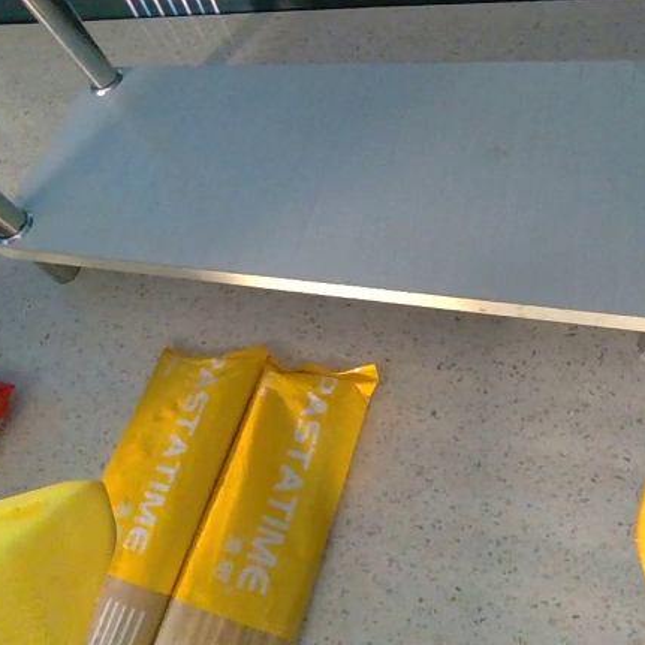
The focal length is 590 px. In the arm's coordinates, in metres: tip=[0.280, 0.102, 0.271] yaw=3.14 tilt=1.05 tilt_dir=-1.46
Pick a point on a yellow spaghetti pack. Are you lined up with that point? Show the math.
Yellow spaghetti pack: at (160, 476)
Going straight down, the gripper lands at: (471, 621)
Gap right in the picture: about -0.175 m
Gap up in the picture: about 0.078 m
Picture right, in the arm's axes = (cos(yaw), sin(yaw)) = (cos(3.14), sin(3.14)) = (-1.000, 0.002)
Picture up, in the arm's axes = (-sin(yaw), cos(yaw)) = (-0.002, -1.000)
Move = gap right * picture right + gap up * picture up = -0.175 * (-1.000, 0.002) + 0.078 * (-0.002, -1.000) = (0.175, -0.078) m
Goal = tip + move = (0.280, 0.102) + (0.175, -0.078) = (0.455, 0.024) m
Length of the move = sqrt(0.175^2 + (-0.078)^2) = 0.192 m
Lined up (within 0.02 m)? 0.192 >= 0.02, so no
